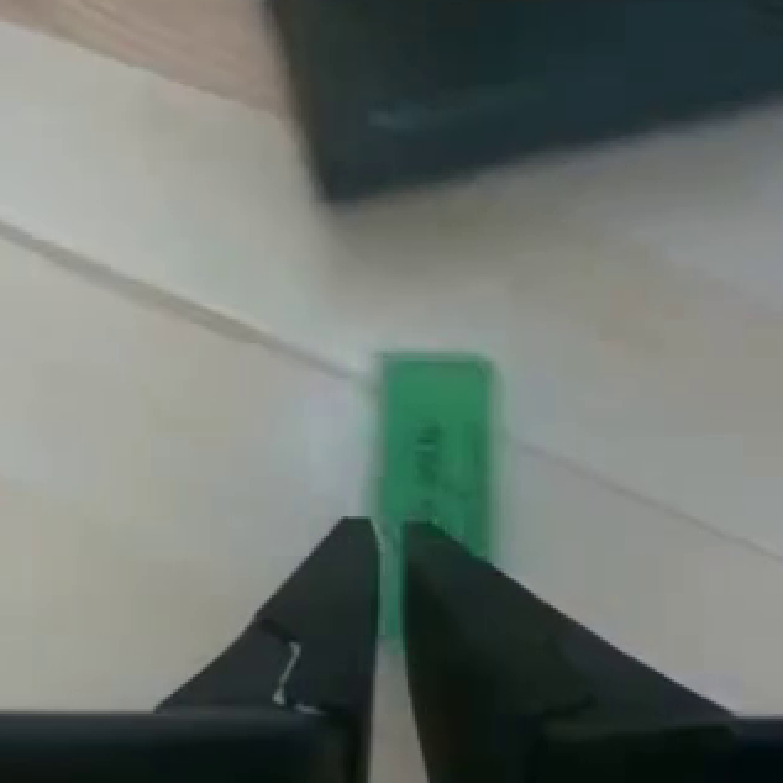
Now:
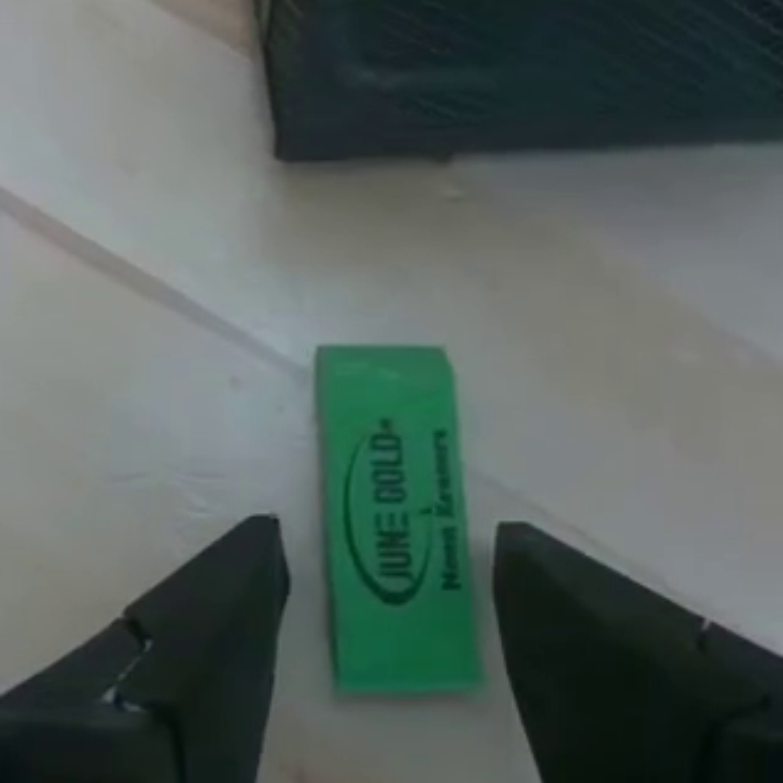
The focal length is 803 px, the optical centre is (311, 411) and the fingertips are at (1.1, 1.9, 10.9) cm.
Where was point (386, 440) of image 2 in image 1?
[428, 435]
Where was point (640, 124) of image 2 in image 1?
[644, 115]
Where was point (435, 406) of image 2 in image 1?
[468, 404]
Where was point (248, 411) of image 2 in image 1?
[323, 422]
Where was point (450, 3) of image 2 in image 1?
[455, 47]
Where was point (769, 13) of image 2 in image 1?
out of view
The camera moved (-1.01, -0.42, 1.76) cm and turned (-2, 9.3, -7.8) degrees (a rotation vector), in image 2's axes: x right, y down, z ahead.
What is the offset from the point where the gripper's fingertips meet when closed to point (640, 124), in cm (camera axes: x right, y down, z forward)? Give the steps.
In image 1: (644, 115)
Lens distortion: small
Corrected for the turn = (644, 115) rotated by (2, -9.3, 7.8) degrees = (540, 138)
Parallax in x = 540 − 640 = -100 px
Pixels from centre = 540 − 311 = 229 px
Depth = (focal length × move right − pixels from centre × move ahead) ÷ parallax = (803 × (-1.01) − 229 × 1.76) ÷ (-100) = (-811.03 − 403.04) ÷ (-100) = -1214.07 ÷ (-100) = 12.1 cm
Right of the camera = (x − centre x) × depth ÷ focal length = (640 − 311) × 12.1 ÷ 803 = 5.0 cm
Down from the camera = (y − centre y) × depth ÷ focal length = (124 − 411) × 12.1 ÷ 803 = -4.3 cm
From the fingertips = (right, down, depth) − fingertips = (5.0, -4.3, 12.1) − (1.1, 1.9, 10.9) = (3.9, -6.2, 1.2) cm
Would closing now pinch that exact spot? no
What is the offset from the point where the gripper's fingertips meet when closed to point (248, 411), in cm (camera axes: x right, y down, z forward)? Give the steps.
In image 1: (323, 422)
Lens distortion: small
Corrected for the turn = (323, 422) rotated by (2, -9.3, 7.8) degrees = (192, 387)
Parallax in x = 192 − 248 = -56 px
Pixels from centre = 192 − 311 = -119 px
Depth = (focal length × move right − pixels from centre × move ahead) ÷ parallax = (803 × (-1.01) − (-119) × 1.76) ÷ (-56) = (-811.03 − (-209.44)) ÷ (-56) = -601.59 ÷ (-56) = 10.7 cm
Right of the camera = (x − centre x) × depth ÷ focal length = (248 − 311) × 10.7 ÷ 803 = -0.8 cm
Down from the camera = (y − centre y) × depth ÷ focal length = (411 − 411) × 10.7 ÷ 803 = 0.0 cm
From the fingertips = (right, down, depth) − fingertips = (-0.8, 0.0, 10.7) − (1.1, 1.9, 10.9) = (-1.9, -1.9, -0.2) cm
Would closing now pinch that exact spot? maybe
